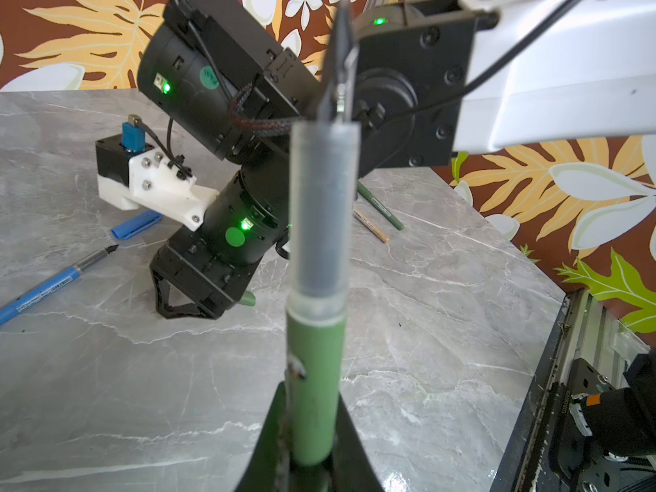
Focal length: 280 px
[request] Is it the spot at (139,328) or the tan pen at (371,225) that's farther from the camera?
1. the spot at (139,328)
2. the tan pen at (371,225)
[reply] 2
[request] Is it the spot at (279,296) or the spot at (342,473) that's farther from the camera?
1. the spot at (279,296)
2. the spot at (342,473)
[reply] 1
[request] Is it the spot at (160,75) or the spot at (14,418) that's farther from the camera?
1. the spot at (14,418)
2. the spot at (160,75)
[reply] 1
[request] Is it the spot at (133,196) or the spot at (94,90) that's farther from the camera?
1. the spot at (133,196)
2. the spot at (94,90)
[reply] 2
